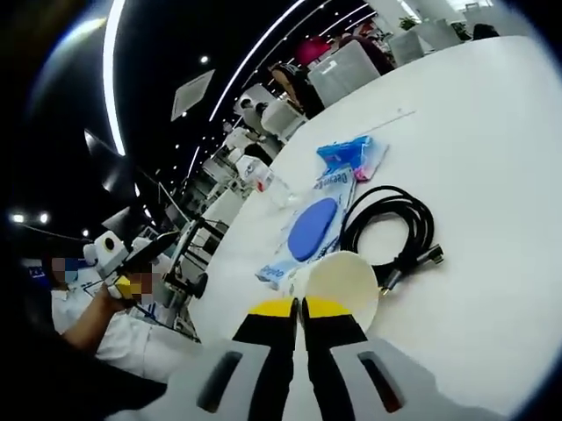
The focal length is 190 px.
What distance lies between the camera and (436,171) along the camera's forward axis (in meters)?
0.18

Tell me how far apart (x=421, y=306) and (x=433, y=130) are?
0.868ft

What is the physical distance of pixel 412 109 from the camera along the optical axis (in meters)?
0.30

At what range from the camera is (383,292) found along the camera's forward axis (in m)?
0.14

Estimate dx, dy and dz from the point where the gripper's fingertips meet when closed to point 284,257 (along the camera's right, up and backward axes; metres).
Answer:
(-0.030, -0.011, -0.161)

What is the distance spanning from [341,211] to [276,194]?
199 mm

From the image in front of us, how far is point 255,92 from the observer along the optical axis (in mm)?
4698

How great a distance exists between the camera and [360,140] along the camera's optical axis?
27.4 centimetres

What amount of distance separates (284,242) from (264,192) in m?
0.15

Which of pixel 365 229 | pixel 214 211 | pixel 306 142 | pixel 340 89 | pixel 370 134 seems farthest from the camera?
pixel 214 211

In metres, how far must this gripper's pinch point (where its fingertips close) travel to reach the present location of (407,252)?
0.09

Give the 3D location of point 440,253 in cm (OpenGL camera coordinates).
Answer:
(12.0, -3.2, -12.0)

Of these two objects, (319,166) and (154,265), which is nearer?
(154,265)

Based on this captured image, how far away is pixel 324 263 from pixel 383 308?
0.262 ft

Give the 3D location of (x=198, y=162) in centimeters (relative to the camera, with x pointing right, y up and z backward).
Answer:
(-315.7, 169.6, -524.3)

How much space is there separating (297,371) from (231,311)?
0.23 meters

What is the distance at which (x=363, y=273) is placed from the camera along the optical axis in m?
0.13

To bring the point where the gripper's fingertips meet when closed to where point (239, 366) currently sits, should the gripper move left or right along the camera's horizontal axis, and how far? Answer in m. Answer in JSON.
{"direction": "left", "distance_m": 0.031}

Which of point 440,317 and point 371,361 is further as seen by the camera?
point 440,317

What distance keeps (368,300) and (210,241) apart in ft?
7.22

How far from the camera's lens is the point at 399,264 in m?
0.14

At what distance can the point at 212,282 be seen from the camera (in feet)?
1.71

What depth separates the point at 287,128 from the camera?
8.912 feet

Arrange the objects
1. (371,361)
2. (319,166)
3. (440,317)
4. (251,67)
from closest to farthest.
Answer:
(371,361) < (440,317) < (319,166) < (251,67)

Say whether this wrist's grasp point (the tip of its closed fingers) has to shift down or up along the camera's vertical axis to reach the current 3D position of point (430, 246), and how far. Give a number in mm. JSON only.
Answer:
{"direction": "up", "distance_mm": 26}

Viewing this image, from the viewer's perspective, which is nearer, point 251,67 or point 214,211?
point 214,211

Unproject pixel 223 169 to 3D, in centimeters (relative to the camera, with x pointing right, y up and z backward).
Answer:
(-222.2, 138.1, -522.1)
